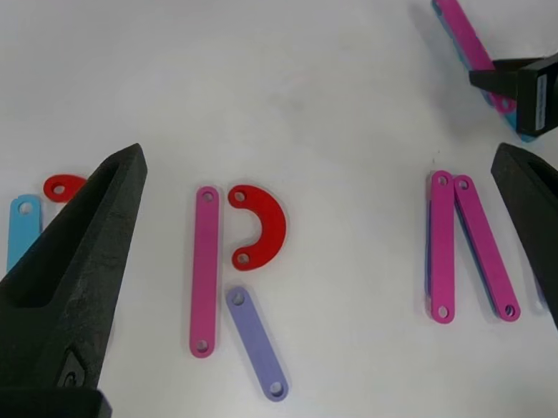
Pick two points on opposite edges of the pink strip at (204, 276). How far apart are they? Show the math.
True size ≈ 12.9 cm
Opposite edges: (201, 357), (209, 187)
Size in the image = √((209 - 201)² + (357 - 187)²) = 170 px
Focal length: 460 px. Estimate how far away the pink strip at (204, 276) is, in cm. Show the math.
Depth = focal length × true size / size in the image = 460 × 12.9 / 170 = 34.9 cm
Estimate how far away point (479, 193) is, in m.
0.42
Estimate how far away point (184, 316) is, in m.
0.34
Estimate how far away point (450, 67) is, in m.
0.46
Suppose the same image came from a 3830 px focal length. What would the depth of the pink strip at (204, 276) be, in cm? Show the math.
Depth = focal length × true size / size in the image = 3830 × 12.9 / 170 = 290.6 cm
